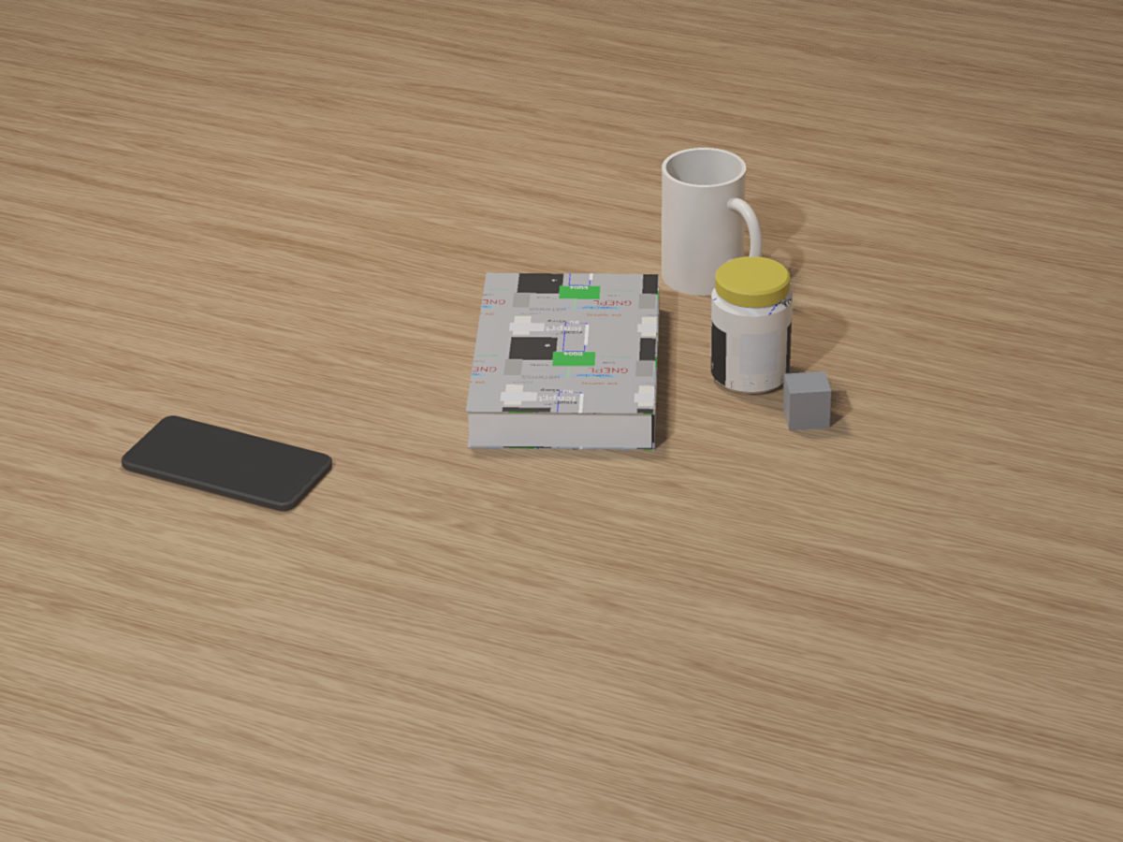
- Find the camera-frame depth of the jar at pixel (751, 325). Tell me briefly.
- I'd say 2.00 metres.
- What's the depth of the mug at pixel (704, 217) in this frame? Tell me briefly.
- Approximately 2.13 metres.
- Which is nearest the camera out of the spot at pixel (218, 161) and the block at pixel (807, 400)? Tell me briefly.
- The block at pixel (807, 400) is closer to the camera.
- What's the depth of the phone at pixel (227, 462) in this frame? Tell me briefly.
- The camera is 1.96 metres from the phone at pixel (227, 462).
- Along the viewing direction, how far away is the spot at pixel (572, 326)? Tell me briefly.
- I'd say 2.07 metres.
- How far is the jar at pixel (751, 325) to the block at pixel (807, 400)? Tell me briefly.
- I'd say 0.07 metres.
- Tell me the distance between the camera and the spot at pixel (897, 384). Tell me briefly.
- I'd estimate 2.05 metres.
